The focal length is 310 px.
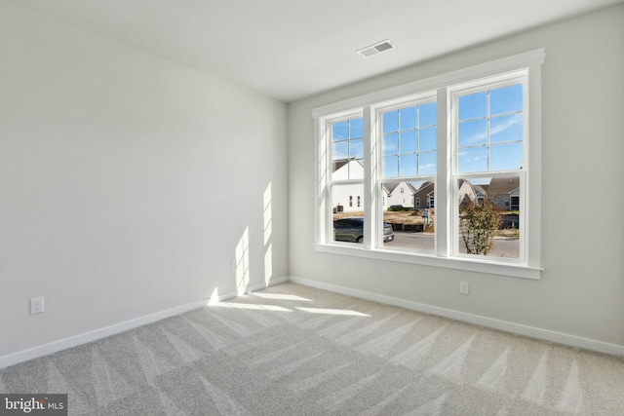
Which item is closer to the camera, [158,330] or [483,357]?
[483,357]

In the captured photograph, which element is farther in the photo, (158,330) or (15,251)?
(158,330)

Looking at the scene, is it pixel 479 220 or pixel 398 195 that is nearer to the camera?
pixel 479 220

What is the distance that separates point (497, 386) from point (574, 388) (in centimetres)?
48

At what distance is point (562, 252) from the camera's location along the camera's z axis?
266 centimetres

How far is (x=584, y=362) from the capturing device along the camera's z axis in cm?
235

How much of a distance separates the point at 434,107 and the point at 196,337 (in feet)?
11.1

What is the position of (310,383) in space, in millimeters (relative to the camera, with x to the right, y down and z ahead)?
(-10, 1187, 2125)

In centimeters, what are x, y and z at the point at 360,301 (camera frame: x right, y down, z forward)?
(59, 114, 382)

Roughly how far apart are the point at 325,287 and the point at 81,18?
380cm

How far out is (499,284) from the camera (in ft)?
9.72

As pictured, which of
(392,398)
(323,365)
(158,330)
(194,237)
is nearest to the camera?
(392,398)

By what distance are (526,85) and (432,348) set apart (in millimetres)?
2501

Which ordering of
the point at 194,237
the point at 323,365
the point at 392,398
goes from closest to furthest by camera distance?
the point at 392,398
the point at 323,365
the point at 194,237

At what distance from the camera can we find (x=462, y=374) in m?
2.21

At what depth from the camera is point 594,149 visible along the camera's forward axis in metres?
2.53

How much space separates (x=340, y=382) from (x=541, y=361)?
155 cm

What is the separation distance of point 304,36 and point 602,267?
3.15 metres

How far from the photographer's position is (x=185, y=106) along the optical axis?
11.3 ft

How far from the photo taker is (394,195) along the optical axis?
3832 millimetres

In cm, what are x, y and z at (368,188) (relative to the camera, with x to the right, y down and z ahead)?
(70, -24, 394)

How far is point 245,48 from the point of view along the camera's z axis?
10.0 feet

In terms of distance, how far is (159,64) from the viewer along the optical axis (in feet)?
10.6
